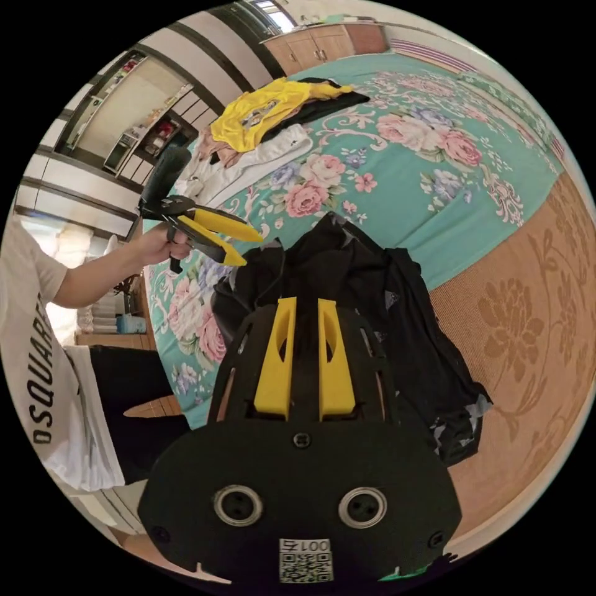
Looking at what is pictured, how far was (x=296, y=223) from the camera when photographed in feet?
0.910

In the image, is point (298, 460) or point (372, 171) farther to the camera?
point (372, 171)

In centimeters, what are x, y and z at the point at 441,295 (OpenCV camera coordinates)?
(19.6, -1.2, 19.6)

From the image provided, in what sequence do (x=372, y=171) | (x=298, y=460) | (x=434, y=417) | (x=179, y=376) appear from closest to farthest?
1. (x=298, y=460)
2. (x=434, y=417)
3. (x=372, y=171)
4. (x=179, y=376)

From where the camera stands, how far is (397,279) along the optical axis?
0.596 feet

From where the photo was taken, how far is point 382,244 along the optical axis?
0.228 meters

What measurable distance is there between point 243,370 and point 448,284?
10.59 inches

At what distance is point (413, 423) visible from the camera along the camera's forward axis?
173 mm

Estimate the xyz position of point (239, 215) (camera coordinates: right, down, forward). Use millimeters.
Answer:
(-125, -184, 323)

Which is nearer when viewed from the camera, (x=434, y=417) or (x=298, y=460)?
(x=298, y=460)

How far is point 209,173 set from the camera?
393mm

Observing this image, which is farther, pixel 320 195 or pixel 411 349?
pixel 320 195

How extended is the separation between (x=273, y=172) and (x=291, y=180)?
2.37 inches

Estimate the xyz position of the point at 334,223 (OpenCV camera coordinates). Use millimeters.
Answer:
(50, -119, 241)

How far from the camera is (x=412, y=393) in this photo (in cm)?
17.7

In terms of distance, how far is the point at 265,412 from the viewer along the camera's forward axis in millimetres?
59

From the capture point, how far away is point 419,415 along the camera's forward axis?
0.171m

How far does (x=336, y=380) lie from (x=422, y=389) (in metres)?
0.190

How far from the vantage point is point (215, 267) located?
334 millimetres

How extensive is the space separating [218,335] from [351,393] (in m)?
0.309

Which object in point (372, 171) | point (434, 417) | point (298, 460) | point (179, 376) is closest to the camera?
point (298, 460)

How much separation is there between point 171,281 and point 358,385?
506mm

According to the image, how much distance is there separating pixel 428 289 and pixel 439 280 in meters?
0.021
